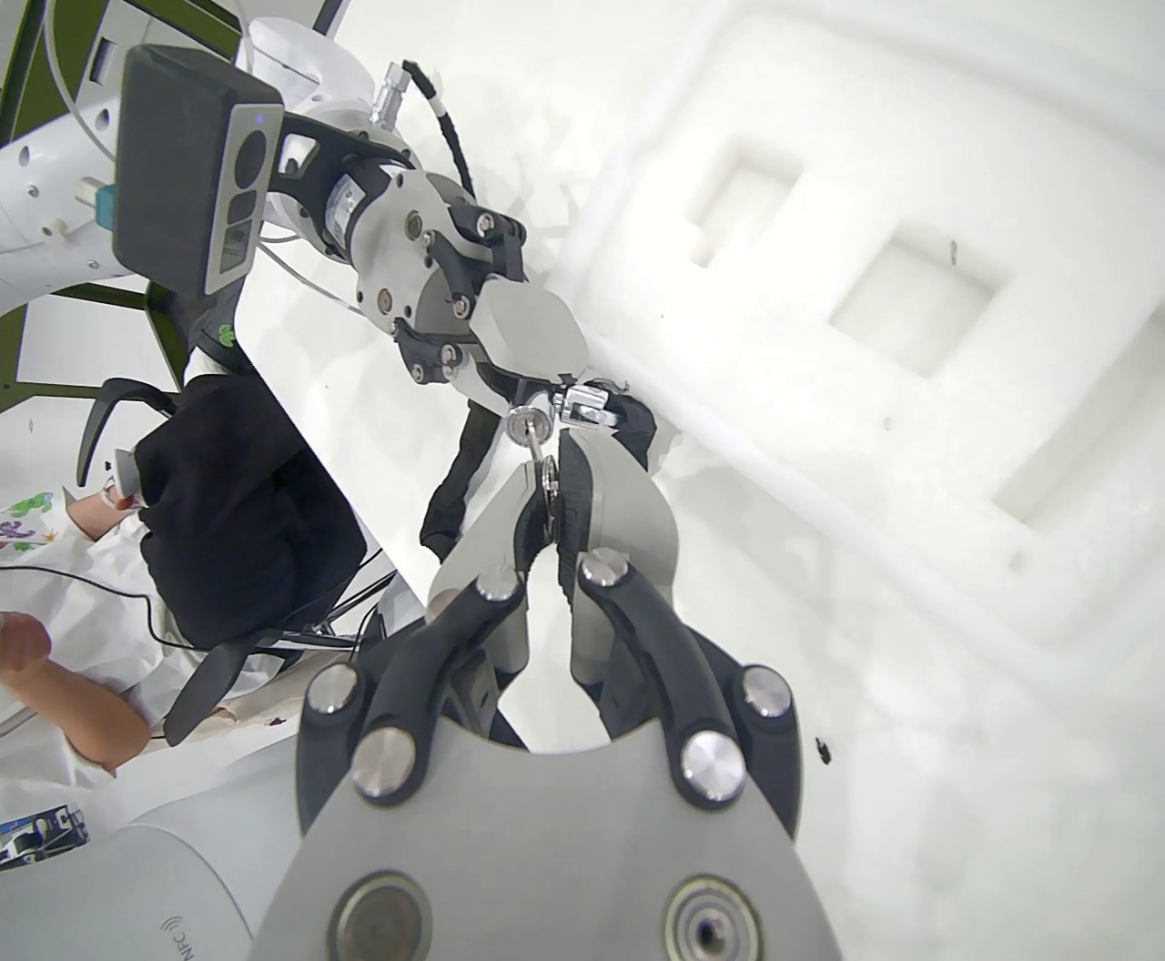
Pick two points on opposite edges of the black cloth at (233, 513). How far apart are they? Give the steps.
Physical size ≈ 33.3 cm
Edges: (176, 412), (298, 627)
Size in the image = √((298 − 176)² + (627 − 412)²) = 247 px
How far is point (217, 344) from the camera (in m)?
0.600
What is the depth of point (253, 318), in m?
0.479
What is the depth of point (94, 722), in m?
0.576
